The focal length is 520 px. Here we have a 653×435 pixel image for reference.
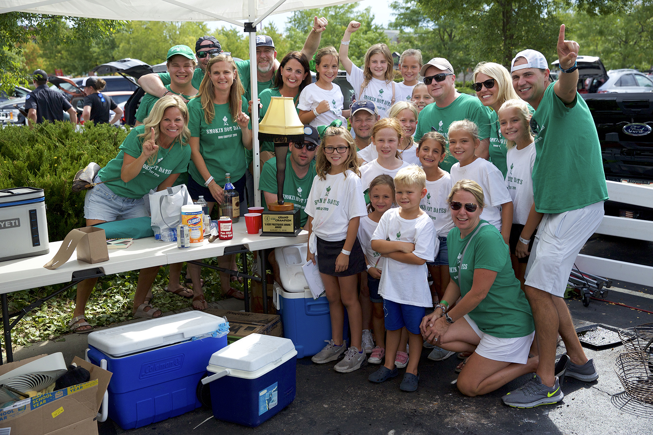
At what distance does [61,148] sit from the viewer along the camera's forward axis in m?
6.59

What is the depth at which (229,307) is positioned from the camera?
502 cm

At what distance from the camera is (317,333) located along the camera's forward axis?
397 cm

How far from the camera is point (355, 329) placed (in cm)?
383

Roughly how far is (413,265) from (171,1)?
292 cm

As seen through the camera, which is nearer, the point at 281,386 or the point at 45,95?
the point at 281,386

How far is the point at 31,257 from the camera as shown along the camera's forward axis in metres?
3.35

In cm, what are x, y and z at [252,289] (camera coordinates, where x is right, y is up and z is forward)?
(-64, -63, 446)

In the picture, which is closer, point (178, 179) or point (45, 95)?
point (178, 179)

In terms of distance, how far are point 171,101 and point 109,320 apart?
2.10 meters

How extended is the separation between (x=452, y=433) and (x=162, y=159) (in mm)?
2871

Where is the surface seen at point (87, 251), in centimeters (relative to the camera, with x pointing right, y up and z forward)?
(-150, -21, 323)

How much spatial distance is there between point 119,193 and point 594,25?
2999 centimetres

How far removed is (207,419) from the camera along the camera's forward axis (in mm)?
3178

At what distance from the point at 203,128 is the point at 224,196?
2.06 ft

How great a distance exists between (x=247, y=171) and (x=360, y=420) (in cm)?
276

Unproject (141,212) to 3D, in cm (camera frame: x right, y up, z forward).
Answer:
(-152, 4, 424)

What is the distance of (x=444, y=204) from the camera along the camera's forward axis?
3.88 metres

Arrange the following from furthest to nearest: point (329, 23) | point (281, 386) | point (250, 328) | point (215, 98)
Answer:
point (329, 23)
point (215, 98)
point (250, 328)
point (281, 386)

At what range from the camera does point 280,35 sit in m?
33.8

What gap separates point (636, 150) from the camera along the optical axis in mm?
5836

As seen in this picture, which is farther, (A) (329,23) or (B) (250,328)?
(A) (329,23)

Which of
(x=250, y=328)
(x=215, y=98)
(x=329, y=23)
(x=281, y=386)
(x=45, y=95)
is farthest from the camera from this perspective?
(x=329, y=23)
